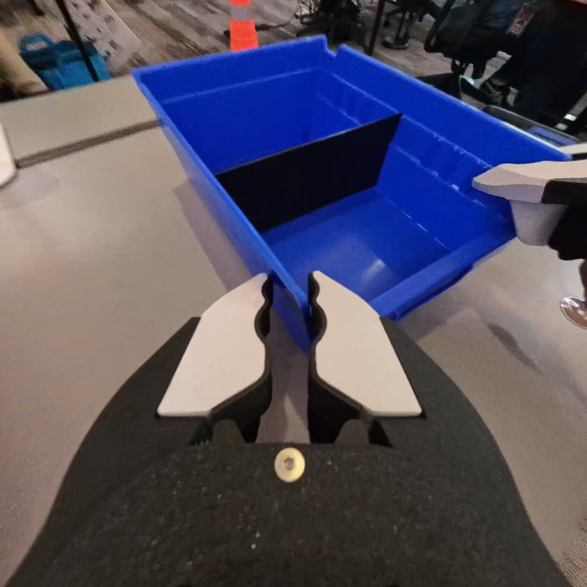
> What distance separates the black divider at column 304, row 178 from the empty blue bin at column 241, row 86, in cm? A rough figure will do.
Approximately 13 cm
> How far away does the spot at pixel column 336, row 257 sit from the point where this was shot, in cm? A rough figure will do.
Approximately 24 cm
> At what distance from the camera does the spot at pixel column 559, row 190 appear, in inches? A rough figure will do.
Approximately 6 in
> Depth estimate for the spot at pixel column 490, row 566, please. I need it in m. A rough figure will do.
Approximately 0.04 m
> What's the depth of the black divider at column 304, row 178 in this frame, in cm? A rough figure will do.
Approximately 23 cm
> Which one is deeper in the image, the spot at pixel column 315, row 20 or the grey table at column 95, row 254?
The spot at pixel column 315, row 20
